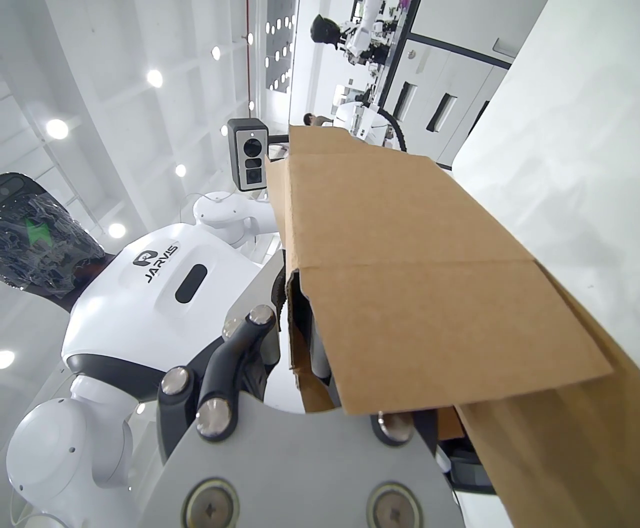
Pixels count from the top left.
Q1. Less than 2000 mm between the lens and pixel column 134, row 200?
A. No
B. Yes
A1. A. No

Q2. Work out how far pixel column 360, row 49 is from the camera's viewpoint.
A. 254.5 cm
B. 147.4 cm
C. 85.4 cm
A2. B. 147.4 cm

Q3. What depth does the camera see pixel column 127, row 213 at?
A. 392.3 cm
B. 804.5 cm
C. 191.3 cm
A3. A. 392.3 cm

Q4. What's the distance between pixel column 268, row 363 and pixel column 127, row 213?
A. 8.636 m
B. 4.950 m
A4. B. 4.950 m

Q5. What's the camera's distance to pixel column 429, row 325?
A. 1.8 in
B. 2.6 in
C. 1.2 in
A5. B. 2.6 in

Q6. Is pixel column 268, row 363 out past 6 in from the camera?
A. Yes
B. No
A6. B. No

